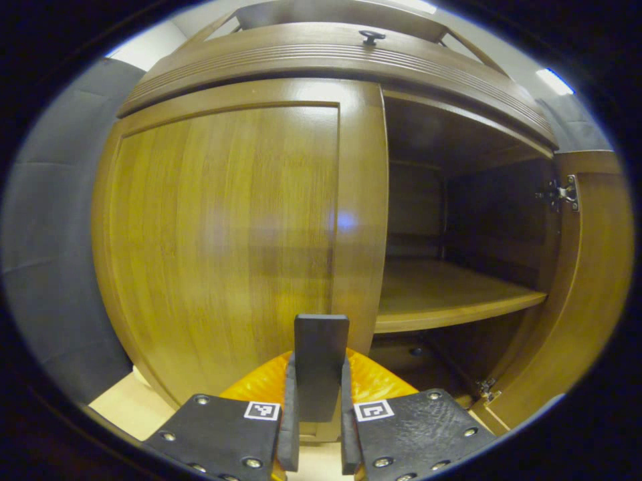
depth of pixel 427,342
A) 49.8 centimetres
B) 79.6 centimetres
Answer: A
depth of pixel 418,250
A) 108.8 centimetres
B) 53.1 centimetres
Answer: B
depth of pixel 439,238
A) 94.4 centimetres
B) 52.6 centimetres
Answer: B
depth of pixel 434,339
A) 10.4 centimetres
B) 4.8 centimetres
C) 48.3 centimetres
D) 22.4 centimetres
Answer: C
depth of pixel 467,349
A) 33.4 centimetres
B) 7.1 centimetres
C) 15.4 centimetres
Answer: A
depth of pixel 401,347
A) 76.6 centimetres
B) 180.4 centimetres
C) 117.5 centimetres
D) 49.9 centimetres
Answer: D
